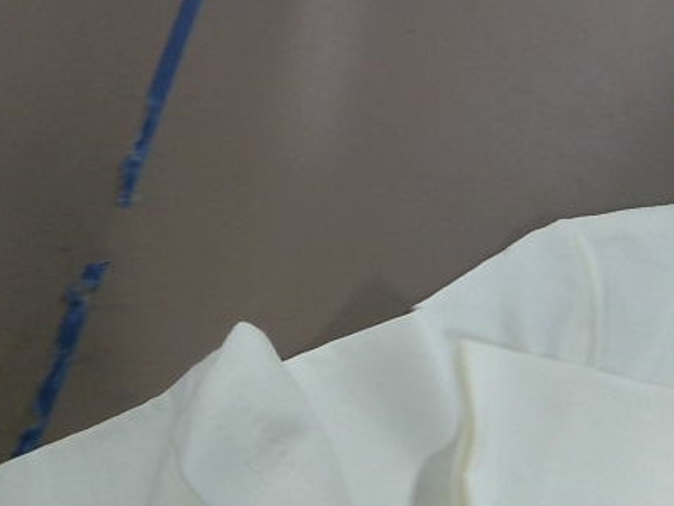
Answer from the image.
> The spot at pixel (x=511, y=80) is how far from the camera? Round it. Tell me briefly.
43 cm, roughly.
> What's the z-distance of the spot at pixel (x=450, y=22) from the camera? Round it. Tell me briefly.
About 44 cm from the camera.
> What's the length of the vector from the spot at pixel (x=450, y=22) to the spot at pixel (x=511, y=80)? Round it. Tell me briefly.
~5 cm
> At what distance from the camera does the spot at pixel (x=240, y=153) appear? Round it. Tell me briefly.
39 cm from the camera.
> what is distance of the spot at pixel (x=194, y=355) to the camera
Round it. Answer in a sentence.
The depth is 36 cm.
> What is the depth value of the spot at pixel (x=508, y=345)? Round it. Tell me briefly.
Close to 38 cm.
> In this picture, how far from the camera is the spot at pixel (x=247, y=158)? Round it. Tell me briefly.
39 cm.
